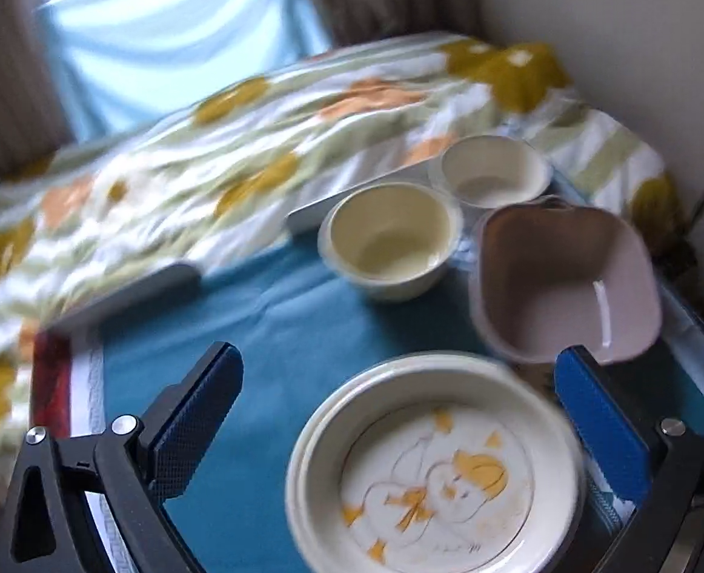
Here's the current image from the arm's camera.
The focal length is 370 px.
### I'd like the distance from the camera to point (326, 422). Report lengths in inches. Reply in plain English.
From the viewpoint of this photo, point (326, 422) is 10.4 in away.

### Please verify whether the lens is less than 7 in from point (204, 281). (Y/N)
N

### Point (251, 268) is how far from the camera, in inches? Reply in plain English.
The z-distance from the camera to point (251, 268) is 16.2 in.

### Could you estimate how far point (149, 308) is from the camera, in inches? Reply in plain English.
Point (149, 308) sits 16.1 in from the camera.

### Estimate depth: point (160, 327). Report lengths in inches. Reply in plain English.
Point (160, 327) is at a depth of 15.5 in.

